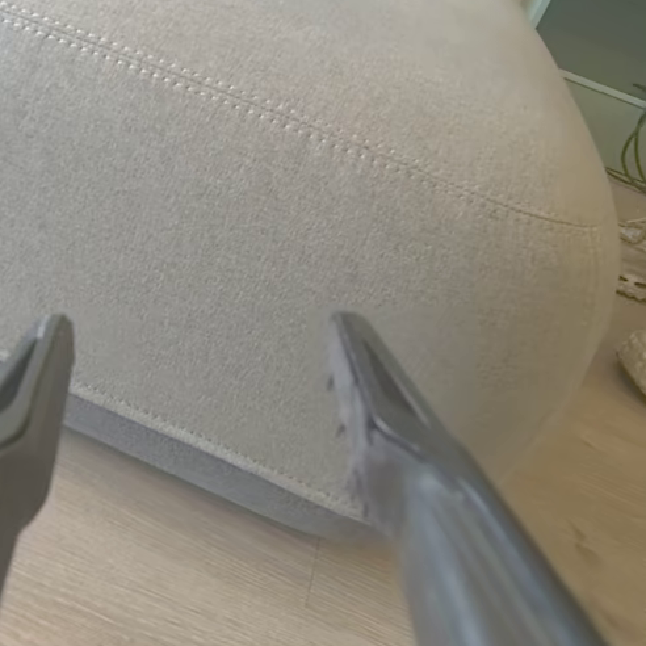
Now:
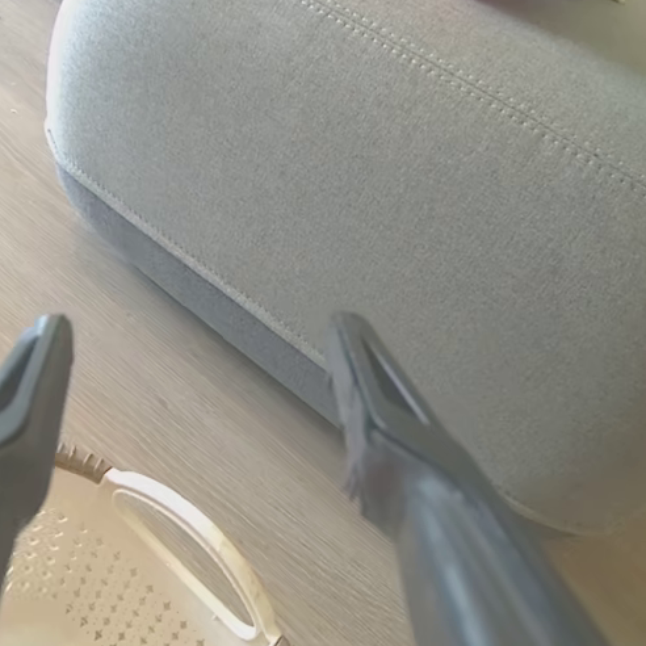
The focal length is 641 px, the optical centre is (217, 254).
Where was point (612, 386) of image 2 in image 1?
[435, 382]
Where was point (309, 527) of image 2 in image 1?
[173, 599]
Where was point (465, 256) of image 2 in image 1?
[260, 280]
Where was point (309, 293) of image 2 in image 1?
[109, 350]
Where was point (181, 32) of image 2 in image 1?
out of view
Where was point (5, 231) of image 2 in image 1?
out of view
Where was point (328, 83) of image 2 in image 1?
[67, 114]
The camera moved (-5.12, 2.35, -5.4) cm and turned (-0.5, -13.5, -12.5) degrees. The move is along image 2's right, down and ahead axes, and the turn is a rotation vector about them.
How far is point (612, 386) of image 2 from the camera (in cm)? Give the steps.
In image 1: (435, 382)
Lens distortion: small
Without the rotation = (435, 382) rotated by (0.5, 13.5, 12.5) degrees = (582, 457)
Disparity in y = 457 - 386 = 71 px
Pixels from centre = 457 - 254 = 203 px
Depth = (focal length * move down - pixels from centre * move ahead) / disparity = (641 * 2.35 - 203 * (-5.4)) / 71 = (1506.35 - (-1096.2)) / 71 = 2602.55 / 71 = 36.7 cm
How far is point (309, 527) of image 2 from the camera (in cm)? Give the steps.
In image 1: (173, 599)
Lens distortion: small
Without the rotation = (173, 599) rotated by (0.5, 13.5, 12.5) degrees = (250, 590)
Disparity in y = 590 - 527 = 63 px
Pixels from centre = 590 - 254 = 336 px
Depth = (focal length * move down - pixels from centre * move ahead) / disparity = (641 * 2.35 - 336 * (-5.4)) / 63 = (1506.35 - (-1814.4)) / 63 = 3320.75 / 63 = 52.7 cm
